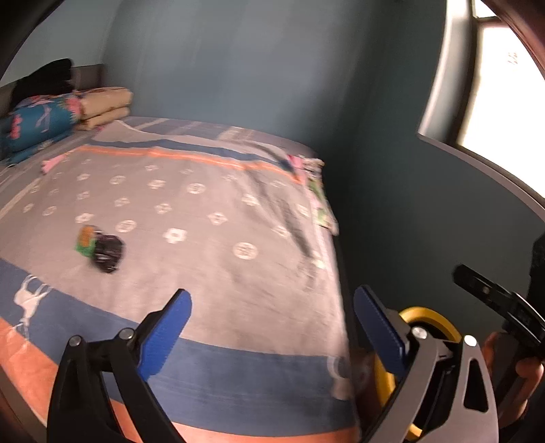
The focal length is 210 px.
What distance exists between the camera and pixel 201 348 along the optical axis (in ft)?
0.823

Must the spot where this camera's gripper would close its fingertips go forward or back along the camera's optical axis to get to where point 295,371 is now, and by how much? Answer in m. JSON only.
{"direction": "forward", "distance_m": 0.120}

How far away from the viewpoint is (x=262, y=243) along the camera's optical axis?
1.537 ft

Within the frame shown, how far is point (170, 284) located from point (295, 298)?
223 mm

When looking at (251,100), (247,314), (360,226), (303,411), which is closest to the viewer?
(303,411)

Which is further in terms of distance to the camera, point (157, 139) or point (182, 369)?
point (157, 139)

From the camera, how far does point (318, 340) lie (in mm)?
301

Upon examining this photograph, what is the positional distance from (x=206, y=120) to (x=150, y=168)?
1.153 m

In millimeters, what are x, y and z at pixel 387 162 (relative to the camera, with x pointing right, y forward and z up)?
(613, 959, 375)

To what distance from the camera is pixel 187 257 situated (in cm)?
38.7

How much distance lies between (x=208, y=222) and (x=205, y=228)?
2.0cm

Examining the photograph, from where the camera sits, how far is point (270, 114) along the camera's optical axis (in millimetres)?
1443

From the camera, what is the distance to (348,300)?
3.240ft

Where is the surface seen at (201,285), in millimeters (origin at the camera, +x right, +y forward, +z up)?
(-126, 346, -93)

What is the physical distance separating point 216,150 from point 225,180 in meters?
0.254

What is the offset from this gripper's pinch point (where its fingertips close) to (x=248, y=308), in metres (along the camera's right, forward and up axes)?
(-0.041, 0.200, -0.092)

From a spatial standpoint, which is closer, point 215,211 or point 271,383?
point 271,383

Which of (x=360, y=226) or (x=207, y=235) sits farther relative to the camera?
(x=360, y=226)

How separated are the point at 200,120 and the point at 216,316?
168.3 centimetres

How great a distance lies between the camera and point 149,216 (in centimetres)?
44.4

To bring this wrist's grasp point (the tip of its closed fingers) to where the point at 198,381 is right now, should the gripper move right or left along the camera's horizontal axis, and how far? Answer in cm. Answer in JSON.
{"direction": "left", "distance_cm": 9.7}

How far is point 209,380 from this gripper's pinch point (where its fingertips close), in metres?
0.199

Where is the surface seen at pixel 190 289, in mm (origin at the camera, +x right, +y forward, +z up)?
(-142, 333, -98)

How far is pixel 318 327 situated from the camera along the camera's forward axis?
322 mm

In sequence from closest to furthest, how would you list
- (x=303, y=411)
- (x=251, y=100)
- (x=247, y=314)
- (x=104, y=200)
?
(x=303, y=411)
(x=247, y=314)
(x=104, y=200)
(x=251, y=100)

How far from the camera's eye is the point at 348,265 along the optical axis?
1.163 meters

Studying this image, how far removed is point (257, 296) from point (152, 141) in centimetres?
81.0
